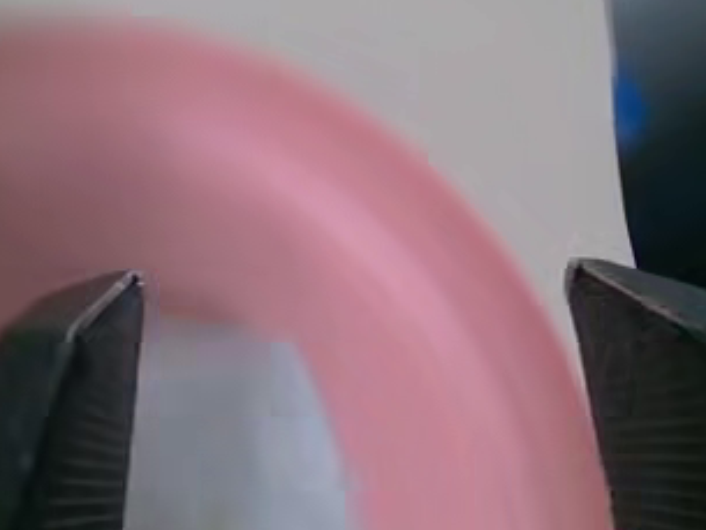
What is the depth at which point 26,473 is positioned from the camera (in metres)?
0.061

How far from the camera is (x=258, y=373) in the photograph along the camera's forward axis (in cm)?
18.5

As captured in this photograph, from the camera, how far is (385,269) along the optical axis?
0.715 ft

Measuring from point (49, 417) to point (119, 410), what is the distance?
23 mm

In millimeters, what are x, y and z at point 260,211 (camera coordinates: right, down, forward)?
(-20, -12, 199)

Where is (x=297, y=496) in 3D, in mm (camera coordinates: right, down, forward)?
(-11, 44, 175)

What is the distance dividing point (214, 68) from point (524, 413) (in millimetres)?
113

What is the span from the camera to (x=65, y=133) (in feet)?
0.560

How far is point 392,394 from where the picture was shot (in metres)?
0.204

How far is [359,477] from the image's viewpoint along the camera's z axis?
0.621 feet

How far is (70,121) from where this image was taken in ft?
0.563

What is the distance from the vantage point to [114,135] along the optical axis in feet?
0.583

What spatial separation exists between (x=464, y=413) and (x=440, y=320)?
23 millimetres

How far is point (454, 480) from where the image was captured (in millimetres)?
204

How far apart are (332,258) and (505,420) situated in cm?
5.8

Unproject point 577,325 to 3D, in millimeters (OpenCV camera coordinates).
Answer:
(24, 6, 103)

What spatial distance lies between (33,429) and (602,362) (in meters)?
0.057
